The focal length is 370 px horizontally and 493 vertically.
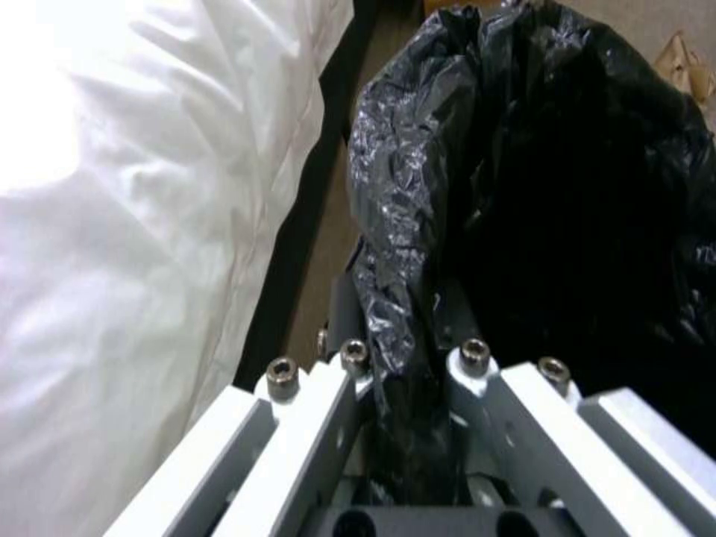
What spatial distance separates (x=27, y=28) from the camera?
0.233 m

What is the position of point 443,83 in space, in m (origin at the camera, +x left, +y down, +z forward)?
(-0.030, -0.048, 0.124)

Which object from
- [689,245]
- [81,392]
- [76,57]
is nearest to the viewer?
[689,245]

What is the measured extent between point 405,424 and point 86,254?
0.228 metres

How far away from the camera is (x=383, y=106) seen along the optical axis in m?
0.130

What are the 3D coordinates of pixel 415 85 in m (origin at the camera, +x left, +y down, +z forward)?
(-0.022, -0.049, 0.131)

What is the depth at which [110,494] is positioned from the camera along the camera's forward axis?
0.228 m

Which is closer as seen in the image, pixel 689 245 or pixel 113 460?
pixel 689 245

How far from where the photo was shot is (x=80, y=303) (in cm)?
21.9

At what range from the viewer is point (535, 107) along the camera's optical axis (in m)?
0.142

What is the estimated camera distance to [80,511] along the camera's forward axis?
212 mm

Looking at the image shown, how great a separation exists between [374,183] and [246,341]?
0.349 meters

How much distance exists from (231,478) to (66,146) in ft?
0.766

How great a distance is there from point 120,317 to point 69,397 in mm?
45

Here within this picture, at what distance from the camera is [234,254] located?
35.5 cm

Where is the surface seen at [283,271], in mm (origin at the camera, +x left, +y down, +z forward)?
(103, 4, 522)

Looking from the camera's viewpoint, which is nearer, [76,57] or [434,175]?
[434,175]

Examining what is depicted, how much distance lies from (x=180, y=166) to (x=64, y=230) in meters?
0.093

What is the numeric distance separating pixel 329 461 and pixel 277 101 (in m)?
0.374

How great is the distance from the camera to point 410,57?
134 millimetres

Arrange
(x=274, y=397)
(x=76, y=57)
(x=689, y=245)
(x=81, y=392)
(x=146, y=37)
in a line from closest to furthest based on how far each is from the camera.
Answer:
(x=274, y=397)
(x=689, y=245)
(x=81, y=392)
(x=76, y=57)
(x=146, y=37)

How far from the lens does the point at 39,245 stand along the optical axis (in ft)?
0.676

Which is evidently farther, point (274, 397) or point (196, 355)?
point (196, 355)
